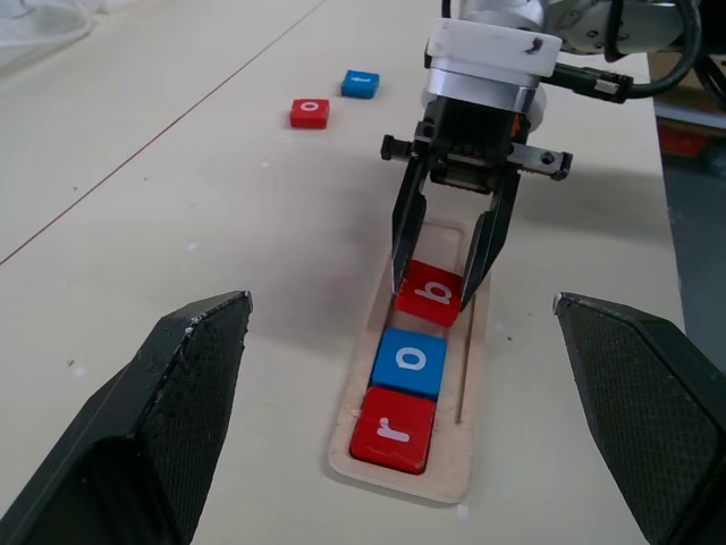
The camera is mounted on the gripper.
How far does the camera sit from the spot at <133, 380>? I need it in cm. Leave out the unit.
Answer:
6.3
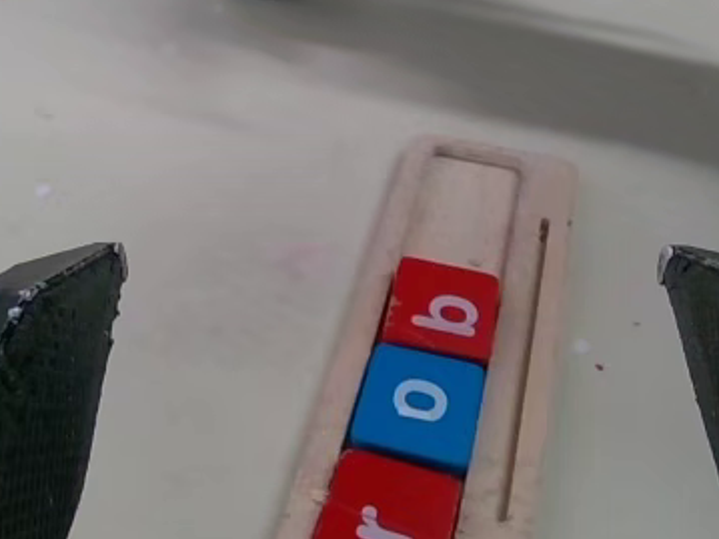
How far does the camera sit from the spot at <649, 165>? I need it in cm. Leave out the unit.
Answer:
28.7
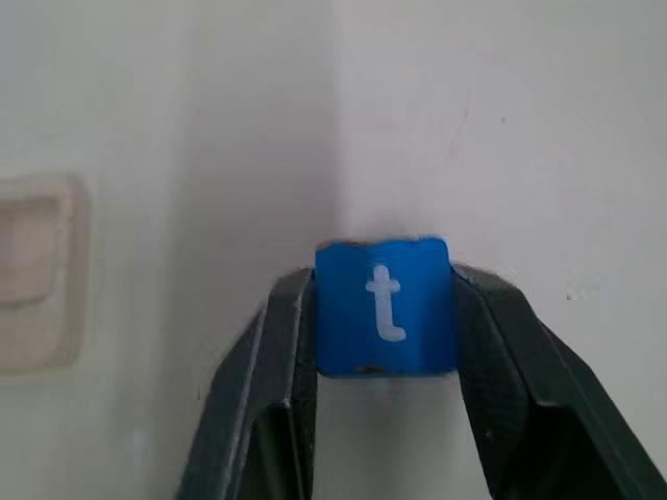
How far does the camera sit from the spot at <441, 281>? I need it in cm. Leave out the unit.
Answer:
9.1
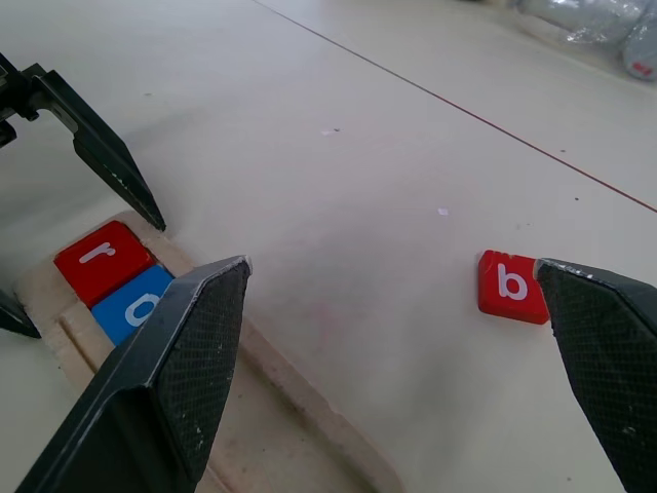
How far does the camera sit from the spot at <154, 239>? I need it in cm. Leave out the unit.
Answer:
18.2
